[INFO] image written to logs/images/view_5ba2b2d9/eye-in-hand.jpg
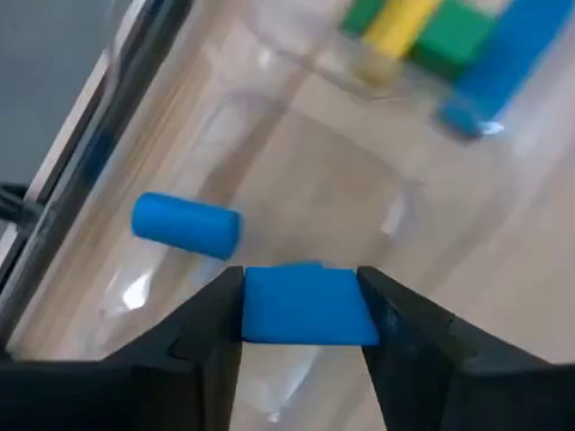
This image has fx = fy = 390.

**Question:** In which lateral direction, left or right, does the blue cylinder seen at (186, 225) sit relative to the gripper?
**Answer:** Left, I think.

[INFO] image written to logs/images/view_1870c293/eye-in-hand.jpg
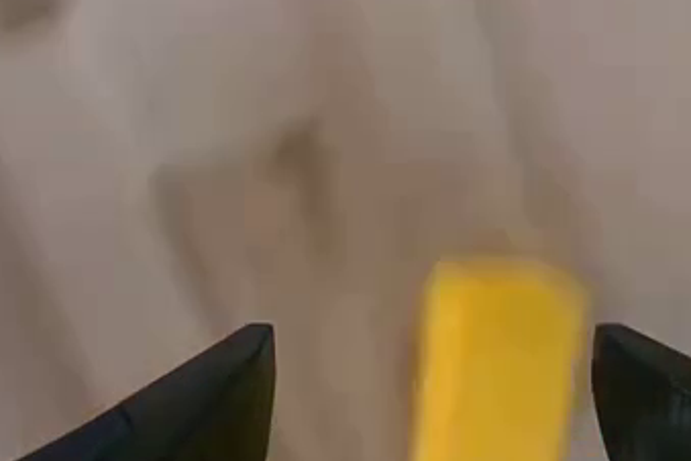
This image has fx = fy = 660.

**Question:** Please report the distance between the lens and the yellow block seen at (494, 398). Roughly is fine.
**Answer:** About 14 cm.

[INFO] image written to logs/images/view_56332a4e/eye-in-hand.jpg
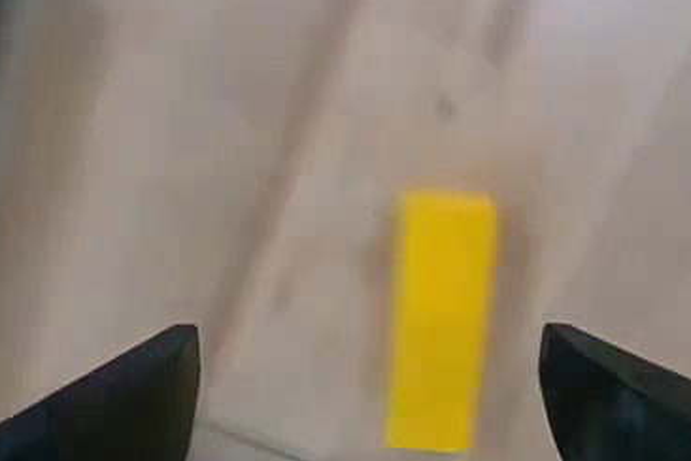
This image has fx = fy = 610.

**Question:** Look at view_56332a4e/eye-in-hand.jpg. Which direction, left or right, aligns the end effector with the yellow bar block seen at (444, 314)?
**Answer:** My answer: right.

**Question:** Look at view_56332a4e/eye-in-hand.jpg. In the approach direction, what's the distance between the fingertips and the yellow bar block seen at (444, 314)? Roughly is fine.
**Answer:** 6 cm ahead.

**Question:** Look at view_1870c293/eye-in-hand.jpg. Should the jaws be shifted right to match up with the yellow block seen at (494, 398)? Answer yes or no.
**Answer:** Yes.

